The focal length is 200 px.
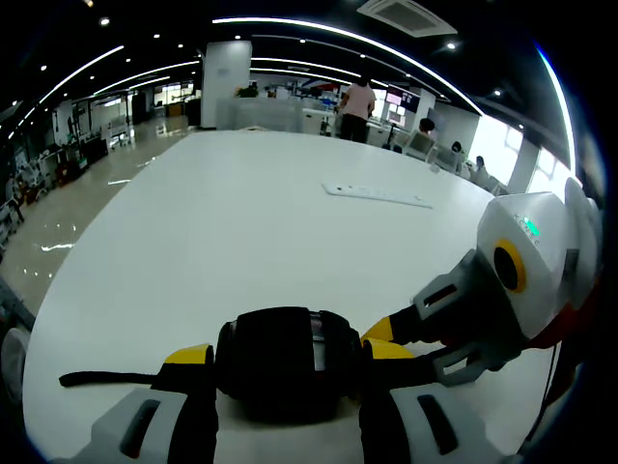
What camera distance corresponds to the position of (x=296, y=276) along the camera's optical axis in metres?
0.217

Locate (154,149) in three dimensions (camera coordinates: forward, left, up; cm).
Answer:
(284.5, 265.5, 180.9)

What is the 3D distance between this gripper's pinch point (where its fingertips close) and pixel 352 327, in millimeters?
82

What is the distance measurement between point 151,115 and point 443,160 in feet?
23.059

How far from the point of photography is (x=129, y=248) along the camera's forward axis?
0.668ft

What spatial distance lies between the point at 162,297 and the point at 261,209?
190 millimetres

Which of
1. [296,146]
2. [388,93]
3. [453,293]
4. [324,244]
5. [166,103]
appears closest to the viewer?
[453,293]

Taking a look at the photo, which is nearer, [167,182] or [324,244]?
[324,244]

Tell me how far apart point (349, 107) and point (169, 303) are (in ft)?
10.457

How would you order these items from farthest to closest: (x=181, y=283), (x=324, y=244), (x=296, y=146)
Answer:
(x=296, y=146) → (x=324, y=244) → (x=181, y=283)

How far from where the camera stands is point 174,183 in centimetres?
34.2

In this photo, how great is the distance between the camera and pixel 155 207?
0.909ft

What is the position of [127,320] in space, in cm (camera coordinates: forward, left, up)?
(13.9, 16.4, -7.3)

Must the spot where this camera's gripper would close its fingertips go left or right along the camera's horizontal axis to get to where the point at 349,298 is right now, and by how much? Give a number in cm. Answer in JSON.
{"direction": "right", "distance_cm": 5.1}

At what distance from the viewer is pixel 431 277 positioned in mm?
243

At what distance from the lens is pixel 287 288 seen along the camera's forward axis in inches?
8.00

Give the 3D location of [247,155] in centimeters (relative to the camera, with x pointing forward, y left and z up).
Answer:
(49.9, 13.1, 24.2)

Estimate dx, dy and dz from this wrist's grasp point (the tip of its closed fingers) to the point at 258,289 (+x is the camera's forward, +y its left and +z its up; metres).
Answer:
(0.082, 0.042, 0.015)

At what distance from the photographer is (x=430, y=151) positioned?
2.404m

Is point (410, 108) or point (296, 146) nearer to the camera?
point (296, 146)

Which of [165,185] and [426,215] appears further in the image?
[426,215]

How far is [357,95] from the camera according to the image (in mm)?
2258

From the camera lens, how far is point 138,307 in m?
0.152

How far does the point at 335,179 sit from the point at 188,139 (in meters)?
0.573

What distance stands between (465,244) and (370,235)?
26.4 centimetres

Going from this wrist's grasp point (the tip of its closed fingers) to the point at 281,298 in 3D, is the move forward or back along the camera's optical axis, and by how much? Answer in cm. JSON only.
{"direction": "forward", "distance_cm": 7.8}

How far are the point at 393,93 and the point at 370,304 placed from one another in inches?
161.29
